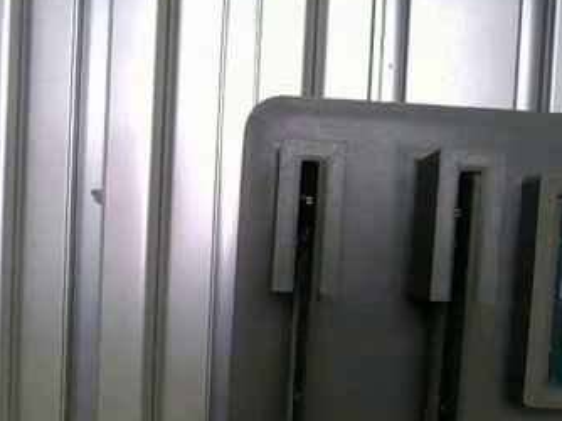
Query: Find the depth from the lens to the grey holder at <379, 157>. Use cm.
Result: Roughly 18 cm.
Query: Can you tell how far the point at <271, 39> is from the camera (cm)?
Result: Estimated at 19 cm.
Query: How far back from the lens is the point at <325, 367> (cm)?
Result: Maybe 17 cm.
